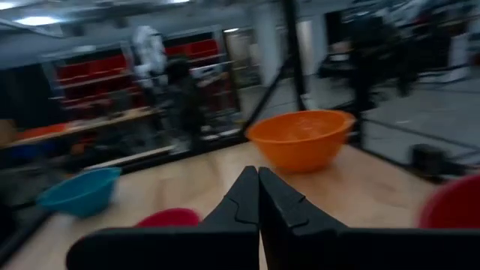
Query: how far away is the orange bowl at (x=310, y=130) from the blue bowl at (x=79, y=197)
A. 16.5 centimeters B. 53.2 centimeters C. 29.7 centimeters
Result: B
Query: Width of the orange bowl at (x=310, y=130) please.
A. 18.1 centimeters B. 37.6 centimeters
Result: A
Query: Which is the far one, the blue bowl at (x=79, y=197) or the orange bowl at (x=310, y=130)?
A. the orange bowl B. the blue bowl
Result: A
